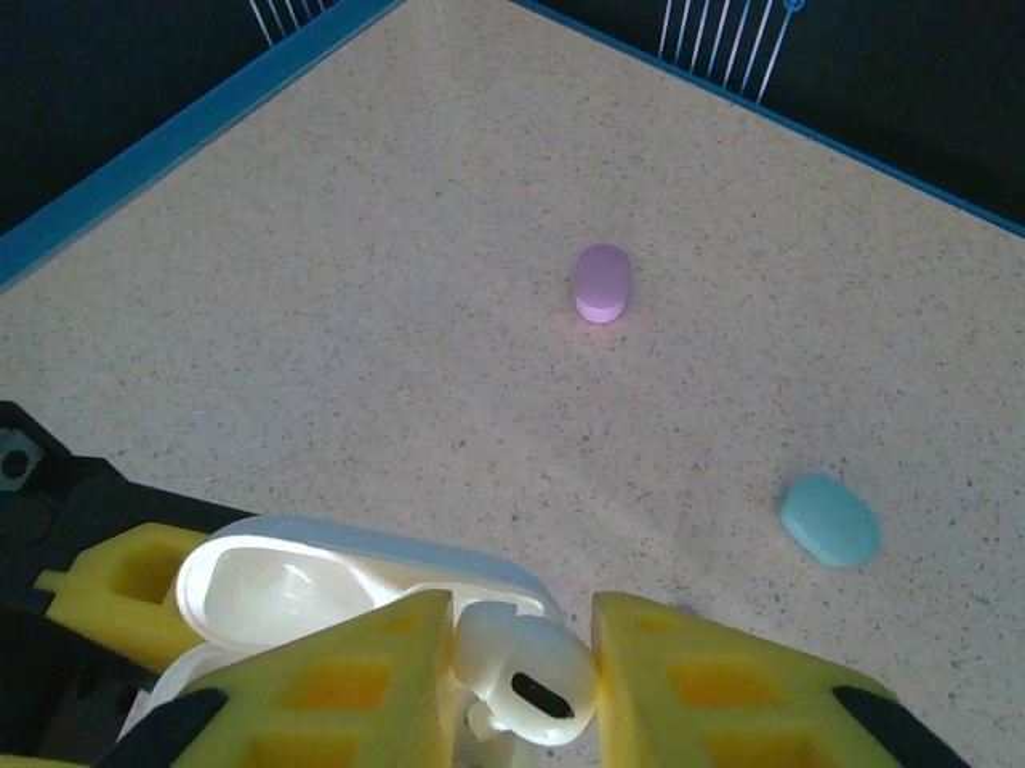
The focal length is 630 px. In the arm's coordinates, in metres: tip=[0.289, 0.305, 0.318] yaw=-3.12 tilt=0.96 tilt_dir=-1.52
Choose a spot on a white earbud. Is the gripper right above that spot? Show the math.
White earbud: pixel (522, 669)
Spot straight below the gripper: (524, 623)
Gap right in the image ≈ 0.001 m
Gap up in the image ≈ -0.008 m
Image right, in the arm's axes = (cos(yaw), sin(yaw)) = (cos(-3.12), sin(-3.12)) = (-1.000, -0.022)
Image up, in the arm's axes = (-sin(yaw), cos(yaw)) = (0.022, -1.000)
Move = gap right * image right + gap up * image up = 0.001 * (-1.000, -0.022) + (-0.008) * (0.022, -1.000) = (-0.001, 0.008) m
Target = tip + move = (0.289, 0.305) + (-0.001, 0.008) = (0.288, 0.313) m
Distance to move = sqrt((-0.001)^2 + 0.008^2) = 0.008 m
Lined up (within 0.02 m)? 0.008 < 0.02, so yes
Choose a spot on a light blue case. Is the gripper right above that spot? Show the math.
Light blue case: pixel (830, 520)
Spot straight below the gripper: (524, 623)
Gap right in the image ≈ 0.173 m
Gap up in the image ≈ 0.096 m
Image right, in the arm's axes = (cos(yaw), sin(yaw)) = (cos(-3.12), sin(-3.12)) = (-1.000, -0.022)
Image up, in the arm's axes = (-sin(yaw), cos(yaw)) = (0.022, -1.000)
Move = gap right * image right + gap up * image up = 0.173 * (-1.000, -0.022) + 0.096 * (0.022, -1.000) = (-0.171, -0.100) m
Target = tip + move = (0.289, 0.305) + (-0.171, -0.100) = (0.118, 0.205) m
Distance to move = sqrt((-0.171)^2 + (-0.100)^2) = 0.198 m
Lined up (within 0.02 m)? 0.198 >= 0.02, so no
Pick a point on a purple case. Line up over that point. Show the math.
Purple case: pixel (602, 282)
Spot straight below the gripper: (524, 623)
Gap right in the image ≈ 0.049 m
Gap up in the image ≈ 0.275 m
Image right, in the arm's axes = (cos(yaw), sin(yaw)) = (cos(-3.12), sin(-3.12)) = (-1.000, -0.022)
Image up, in the arm's axes = (-sin(yaw), cos(yaw)) = (0.022, -1.000)
Move = gap right * image right + gap up * image up = 0.049 * (-1.000, -0.022) + 0.275 * (0.022, -1.000) = (-0.043, -0.276) m
Target = tip + move = (0.289, 0.305) + (-0.043, -0.276) = (0.246, 0.029) m
Distance to move = sqrt((-0.043)^2 + (-0.276)^2) = 0.279 m
Already lined up (within 0.02 m)? 0.279 >= 0.02, so no
